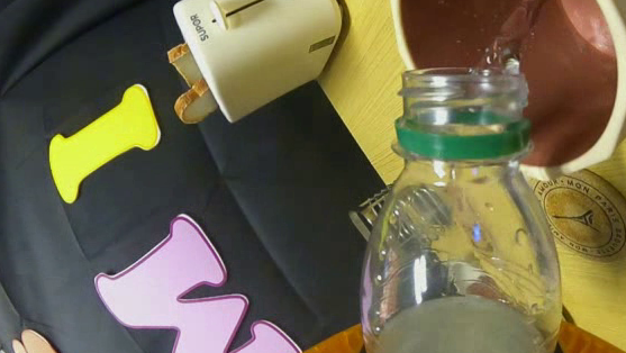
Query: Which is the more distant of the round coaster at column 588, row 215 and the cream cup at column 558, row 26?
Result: I think the round coaster.
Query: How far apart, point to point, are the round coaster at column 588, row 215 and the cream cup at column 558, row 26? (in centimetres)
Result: About 16.0cm, straight-line.
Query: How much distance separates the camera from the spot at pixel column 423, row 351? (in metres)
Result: 0.087m from the camera.
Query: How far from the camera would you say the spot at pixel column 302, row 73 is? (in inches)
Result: Around 17.8in.
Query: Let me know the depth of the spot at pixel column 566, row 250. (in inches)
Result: Looks like 10.2in.
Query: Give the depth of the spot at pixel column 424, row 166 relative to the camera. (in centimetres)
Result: It's roughly 8.6cm from the lens.
